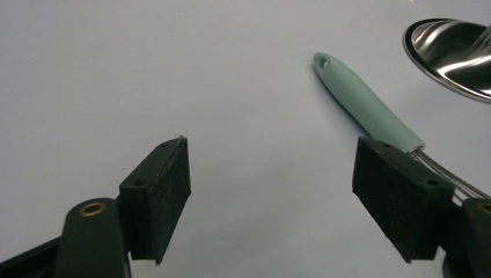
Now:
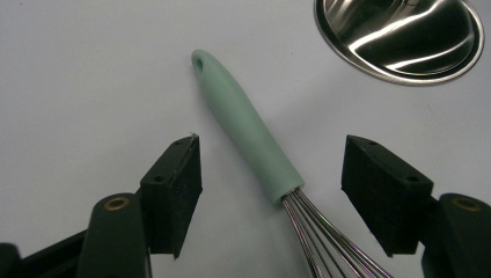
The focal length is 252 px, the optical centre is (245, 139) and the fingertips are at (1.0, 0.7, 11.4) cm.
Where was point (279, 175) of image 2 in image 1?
[402, 137]
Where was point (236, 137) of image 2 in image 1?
[359, 113]
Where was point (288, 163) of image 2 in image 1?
[407, 131]
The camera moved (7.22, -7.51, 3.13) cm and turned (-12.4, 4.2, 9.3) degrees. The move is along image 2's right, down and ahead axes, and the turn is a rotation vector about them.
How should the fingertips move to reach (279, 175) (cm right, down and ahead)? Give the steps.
In image 1: (402, 137)
Lens distortion: small
Without the rotation = (402, 137) rotated by (12.4, -4.2, -9.3) degrees = (376, 59)
Shift in y = 59 − 175 = -116 px
Pixels from centre = 59 − 139 = -80 px
Depth = (focal length × move down − pixels from centre × move ahead) ÷ shift = (252 × (-7.51) − (-80) × 3.13) ÷ (-116) = (-1892.52 − (-250.4)) ÷ (-116) = -1642.12 ÷ (-116) = 14.2 cm
Right of the camera = (x − centre x) × depth ÷ focal length = (279 − 245) × 14.2 ÷ 252 = 1.9 cm
Down from the camera = (y − centre y) × depth ÷ focal length = (175 − 139) × 14.2 ÷ 252 = 2.0 cm
From the fingertips = (right, down, depth) − fingertips = (1.9, 2.0, 14.2) − (1.0, 0.7, 11.4) = (0.9, 1.3, 2.8) cm
Between the fingers? no
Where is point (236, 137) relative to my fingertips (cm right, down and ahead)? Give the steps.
In image 1: (359, 113)
Lens distortion: small
Without the rotation = (359, 113) rotated by (12.4, -4.2, -9.3) degrees = (333, 40)
Shift in x = 333 − 236 = 97 px
Pixels from centre = 333 − 245 = 88 px
Depth = (focal length × move right − pixels from centre × move ahead) ÷ shift = (252 × 7.22 − 88 × 3.13) ÷ 97 = (1819.44 − 275.44) ÷ 97 = 1544 ÷ 97 = 15.9 cm
Right of the camera = (x − centre x) × depth ÷ focal length = (236 − 245) × 15.9 ÷ 252 = -0.6 cm
Down from the camera = (y − centre y) × depth ÷ focal length = (137 − 139) × 15.9 ÷ 252 = -0.1 cm
From the fingertips = (right, down, depth) − fingertips = (-0.6, -0.1, 15.9) − (1.0, 0.7, 11.4) = (-1.6, -0.8, 4.5) cm
Between the fingers? no
